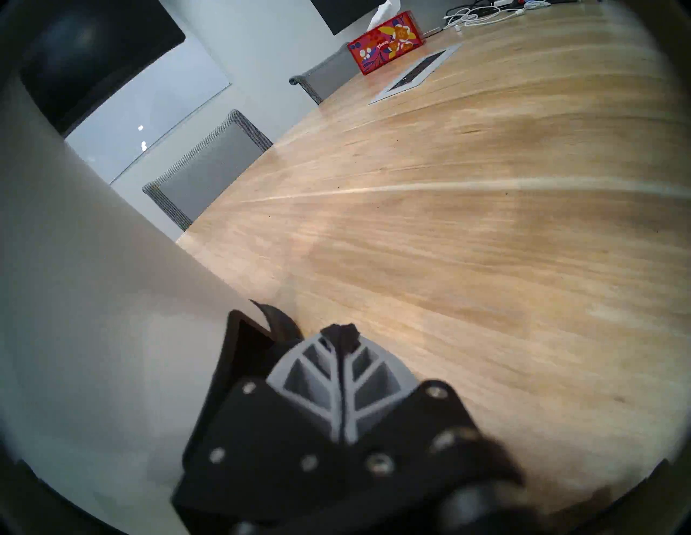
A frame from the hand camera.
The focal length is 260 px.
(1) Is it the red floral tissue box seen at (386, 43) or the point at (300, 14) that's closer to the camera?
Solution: The red floral tissue box seen at (386, 43)
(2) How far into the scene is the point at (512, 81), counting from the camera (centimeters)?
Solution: 23.0 centimetres
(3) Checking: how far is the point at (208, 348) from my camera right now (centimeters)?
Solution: 9.7 centimetres
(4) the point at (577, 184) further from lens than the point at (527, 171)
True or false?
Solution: False
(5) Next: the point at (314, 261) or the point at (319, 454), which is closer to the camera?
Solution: The point at (319, 454)
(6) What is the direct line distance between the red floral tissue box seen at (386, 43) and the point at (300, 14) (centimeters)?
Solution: 151.9 centimetres
